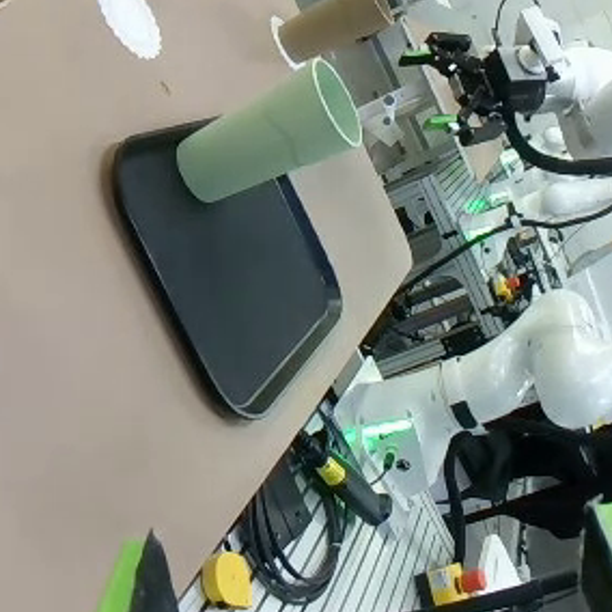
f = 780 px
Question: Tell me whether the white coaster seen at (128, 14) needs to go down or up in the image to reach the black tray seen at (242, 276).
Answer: Down

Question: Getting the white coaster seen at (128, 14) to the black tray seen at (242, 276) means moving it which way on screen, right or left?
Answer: Right

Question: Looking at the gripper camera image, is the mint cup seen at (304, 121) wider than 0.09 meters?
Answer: No

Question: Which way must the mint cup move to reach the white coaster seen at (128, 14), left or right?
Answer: Left

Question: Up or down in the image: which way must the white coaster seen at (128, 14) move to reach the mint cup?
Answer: Down

